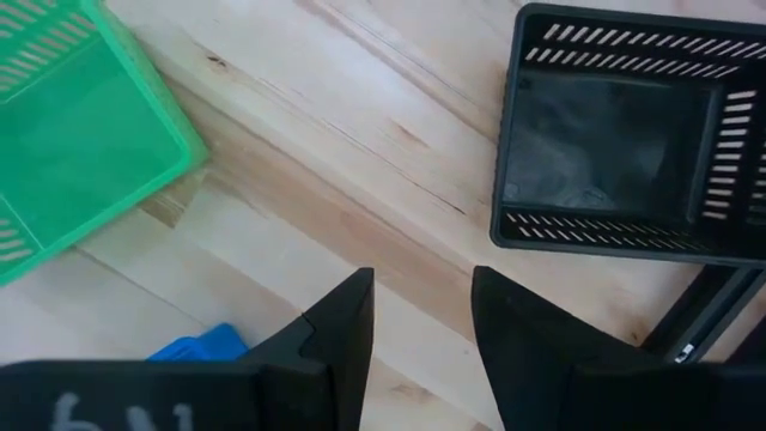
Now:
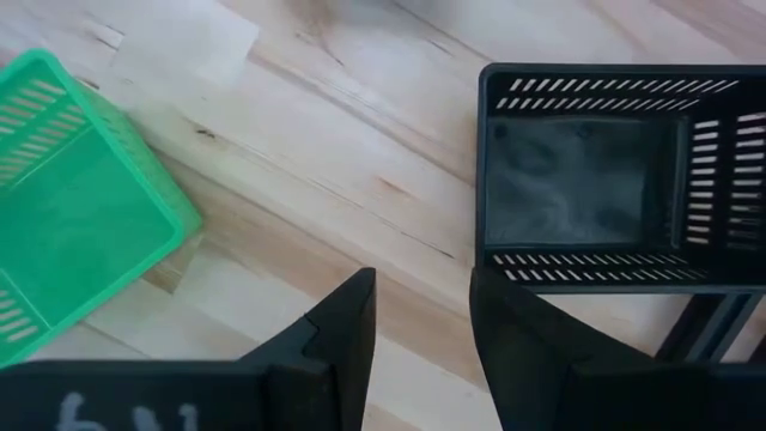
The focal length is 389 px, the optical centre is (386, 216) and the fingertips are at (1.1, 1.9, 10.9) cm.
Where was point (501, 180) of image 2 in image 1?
[523, 137]
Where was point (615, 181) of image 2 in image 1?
[637, 148]
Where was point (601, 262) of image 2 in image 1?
[615, 229]
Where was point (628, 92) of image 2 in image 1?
[667, 51]
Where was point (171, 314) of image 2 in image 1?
[171, 249]
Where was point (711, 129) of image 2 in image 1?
[745, 101]
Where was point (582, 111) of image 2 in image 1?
[613, 71]
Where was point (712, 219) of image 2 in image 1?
[733, 194]
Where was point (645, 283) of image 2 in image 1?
[658, 250]
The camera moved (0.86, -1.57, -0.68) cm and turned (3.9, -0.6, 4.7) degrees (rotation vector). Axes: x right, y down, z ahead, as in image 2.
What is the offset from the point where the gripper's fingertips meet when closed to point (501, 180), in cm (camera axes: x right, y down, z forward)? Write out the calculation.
Match in image 1: (523, 137)
Lens distortion: small
With the camera's turn undone = (523, 137) rotated by (-3.9, 0.6, -4.7) degrees = (520, 153)
Disparity in y = 153 - 180 = -27 px
Pixels from centre = 153 - 216 = -63 px
Depth = (focal length · move down - pixels from centre · move ahead) / disparity = (389 · (-1.57) - (-63) · (-0.68)) / (-27) = (-610.73 - 42.84) / (-27) = -653.57 / (-27) = 24.2 cm
Right of the camera = (x - centre x) · depth / focal length = (501 - 386) · 24.2 / 389 = 7.2 cm
Down from the camera = (y - centre y) · depth / focal length = (180 - 216) · 24.2 / 389 = -2.2 cm
From the fingertips = (right, down, depth) - fingertips = (7.2, -2.2, 24.2) - (1.1, 1.9, 10.9) = (6.1, -4.1, 13.3) cm
Would closing now pinch that exact spot? no
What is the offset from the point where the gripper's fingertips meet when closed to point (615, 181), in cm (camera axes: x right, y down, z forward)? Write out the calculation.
Match in image 1: (637, 148)
Lens distortion: small
With the camera's turn undone = (637, 148) rotated by (-3.9, 0.6, -4.7) degrees = (635, 154)
Disparity in y = 154 - 181 = -27 px
Pixels from centre = 154 - 216 = -62 px
Depth = (focal length · move down - pixels from centre · move ahead) / disparity = (389 · (-1.57) - (-62) · (-0.68)) / (-27) = (-610.73 - 42.16) / (-27) = -652.89 / (-27) = 24.2 cm
Right of the camera ≈ 14.4 cm
Down from the camera ≈ -2.2 cm
From the fingertips = (right, down, depth) - fingertips = (14.4, -2.2, 24.2) - (1.1, 1.9, 10.9) = (13.3, -4.1, 13.3) cm
Would closing now pinch that exact spot? no
